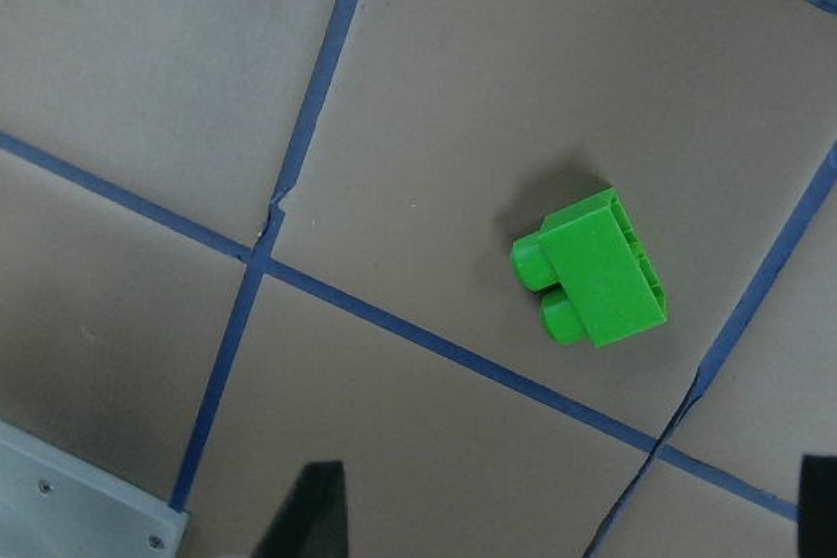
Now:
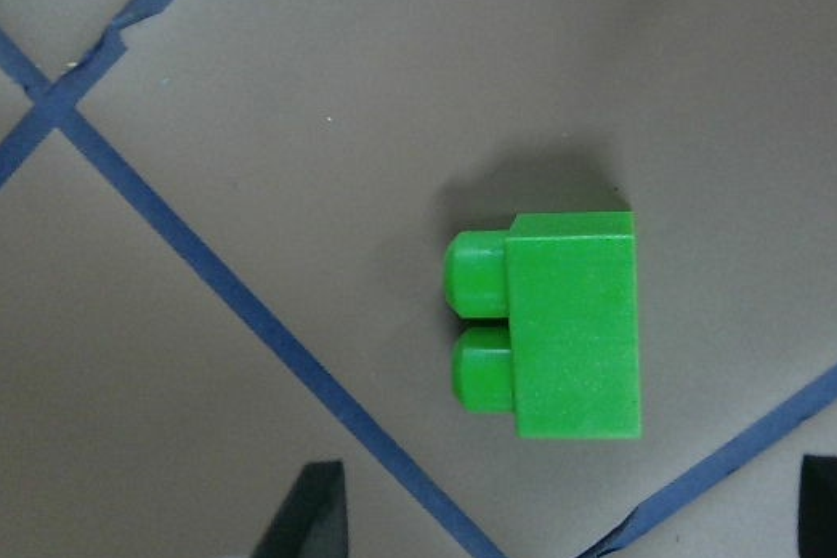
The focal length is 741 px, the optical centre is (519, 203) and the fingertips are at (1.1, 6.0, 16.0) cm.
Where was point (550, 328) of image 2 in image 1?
[584, 278]
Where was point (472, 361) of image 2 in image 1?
[551, 314]
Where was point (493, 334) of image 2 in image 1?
[556, 294]
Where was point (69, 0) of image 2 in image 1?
[243, 197]
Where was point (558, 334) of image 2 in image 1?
[590, 279]
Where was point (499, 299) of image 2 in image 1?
[550, 272]
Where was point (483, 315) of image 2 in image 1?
[545, 285]
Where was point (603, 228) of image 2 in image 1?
[591, 207]
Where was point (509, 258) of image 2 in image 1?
[544, 247]
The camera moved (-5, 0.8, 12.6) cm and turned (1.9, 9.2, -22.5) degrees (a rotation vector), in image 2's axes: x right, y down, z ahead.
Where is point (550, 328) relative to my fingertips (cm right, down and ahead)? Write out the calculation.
Match in image 1: (584, 278)
Lens distortion: small
Without the rotation = (584, 278) rotated by (-1.9, -9.2, 22.5) degrees = (429, 299)
Parallax in x = 429 − 550 = -121 px
Pixels from centre = 429 − 519 = -90 px
Depth = (focal length × move right − pixels from centre × move ahead) / parallax = (741 × (-5) − (-90) × 12.6) / (-121) = (-3705 − (-1134)) / (-121) = -2571 / (-121) = 21.2 cm
Right of the camera = (x − centre x) × depth / focal length = (550 − 519) × 21.2 / 741 = 0.9 cm
Down from the camera = (y − centre y) × depth / focal length = (328 − 203) × 21.2 / 741 = 3.6 cm
From the fingertips = (right, down, depth) − fingertips = (0.9, 3.6, 21.2) − (1.1, 6.0, 16.0) = (-0.2, -2.4, 5.2) cm
Would the fingertips close on that exact spot? no
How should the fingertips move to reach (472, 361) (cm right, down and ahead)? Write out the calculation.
Match in image 1: (551, 314)
Lens distortion: small
Without the rotation = (551, 314) rotated by (-1.9, -9.2, 22.5) degrees = (384, 321)
Parallax in x = 384 − 472 = -88 px
Pixels from centre = 384 − 519 = -135 px
Depth = (focal length × move right − pixels from centre × move ahead) / parallax = (741 × (-5) − (-135) × 12.6) / (-88) = (-3705 − (-1701)) / (-88) = -2004 / (-88) = 22.8 cm
Right of the camera = (x − centre x) × depth / focal length = (472 − 519) × 22.8 / 741 = -1.4 cm
Down from the camera = (y − centre y) × depth / focal length = (361 − 203) × 22.8 / 741 = 4.9 cm
From the fingertips = (right, down, depth) − fingertips = (-1.4, 4.9, 22.8) − (1.1, 6.0, 16.0) = (-2.5, -1.1, 6.8) cm
Would the fingertips close on that exact spot? no
